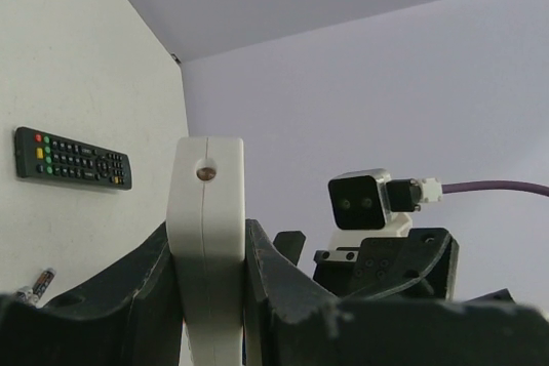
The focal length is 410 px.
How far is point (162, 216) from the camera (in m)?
0.670
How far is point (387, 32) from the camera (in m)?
0.885
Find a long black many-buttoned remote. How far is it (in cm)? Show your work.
Position in the image: (73, 158)
Edges: (70, 183), (75, 140)
Apparent span = √((75 − 70)² + (183 − 140)²) = 43 px
Actual span ≈ 4.6 cm
Depth = focal length × actual span ÷ apparent span = 410 × 4.6 ÷ 43 = 43.9 cm
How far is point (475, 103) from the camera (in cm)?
81.6
